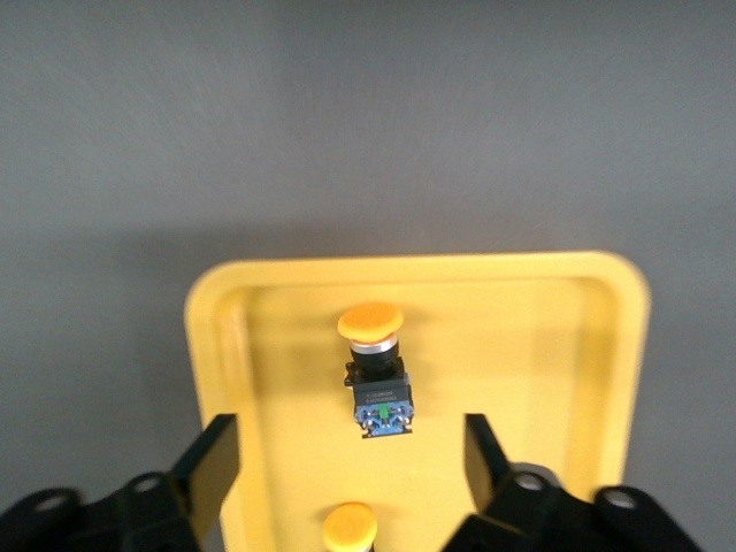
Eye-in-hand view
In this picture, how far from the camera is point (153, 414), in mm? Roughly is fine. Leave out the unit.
317
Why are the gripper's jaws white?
They are black, not white.
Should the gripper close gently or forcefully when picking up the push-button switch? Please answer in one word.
Gently.
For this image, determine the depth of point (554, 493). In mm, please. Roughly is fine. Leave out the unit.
104
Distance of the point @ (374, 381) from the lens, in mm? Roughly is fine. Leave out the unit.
270
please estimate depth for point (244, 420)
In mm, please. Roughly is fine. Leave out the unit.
298
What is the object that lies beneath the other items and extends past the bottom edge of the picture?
It is a yellow tray with rounded corners and a raised rim.
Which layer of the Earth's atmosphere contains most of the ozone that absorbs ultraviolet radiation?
The stratosphere contains most of the ozone that absorbs ultraviolet radiation.
